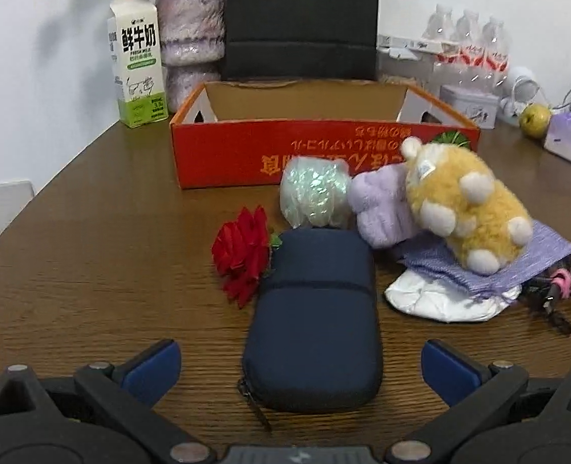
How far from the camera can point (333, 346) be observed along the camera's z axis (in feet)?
0.594

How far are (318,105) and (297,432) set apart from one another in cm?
49.4

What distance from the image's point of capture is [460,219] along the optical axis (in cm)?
20.6

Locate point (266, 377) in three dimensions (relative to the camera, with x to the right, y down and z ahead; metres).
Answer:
(-0.010, 0.068, 0.168)

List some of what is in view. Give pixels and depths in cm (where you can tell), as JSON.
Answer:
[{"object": "plush", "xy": [465, 210], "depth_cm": 20.2}, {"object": "box", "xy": [322, 154]}, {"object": "case", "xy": [316, 317], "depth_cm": 19.7}]

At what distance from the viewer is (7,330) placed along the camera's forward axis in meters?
0.213

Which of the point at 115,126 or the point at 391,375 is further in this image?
the point at 115,126

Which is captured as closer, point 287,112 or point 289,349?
point 289,349

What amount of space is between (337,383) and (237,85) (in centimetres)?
48.1

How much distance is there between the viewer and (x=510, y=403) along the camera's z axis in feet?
0.237

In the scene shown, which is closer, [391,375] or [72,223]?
[391,375]

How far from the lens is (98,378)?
84mm

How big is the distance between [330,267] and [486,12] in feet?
2.398

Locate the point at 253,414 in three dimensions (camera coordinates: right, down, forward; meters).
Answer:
(-0.017, 0.092, 0.175)

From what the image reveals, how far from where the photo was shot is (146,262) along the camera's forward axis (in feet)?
0.921

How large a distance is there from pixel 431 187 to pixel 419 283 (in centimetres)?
7.0

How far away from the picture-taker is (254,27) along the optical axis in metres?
0.564

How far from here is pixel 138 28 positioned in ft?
1.687
